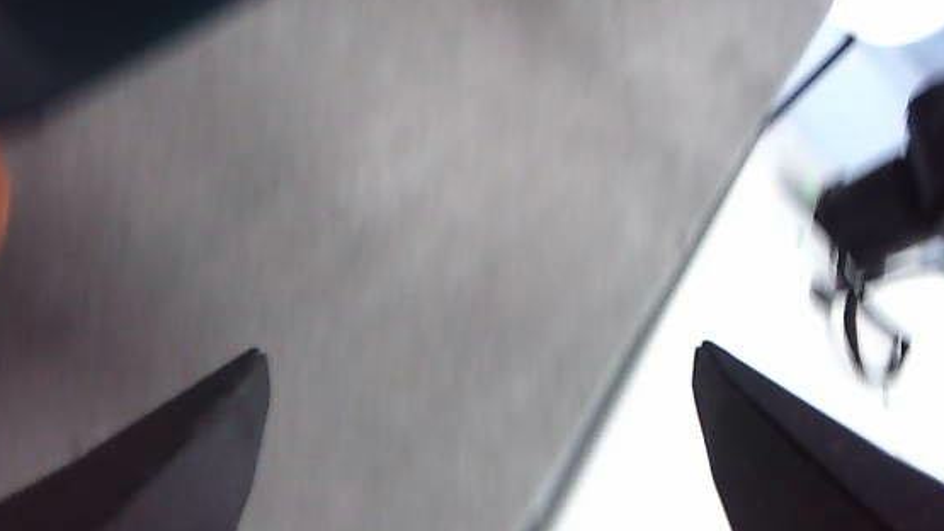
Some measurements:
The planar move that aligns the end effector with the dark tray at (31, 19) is 0.188 metres to the left and 0.021 metres up.
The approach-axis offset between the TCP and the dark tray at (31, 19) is 0.219 metres.
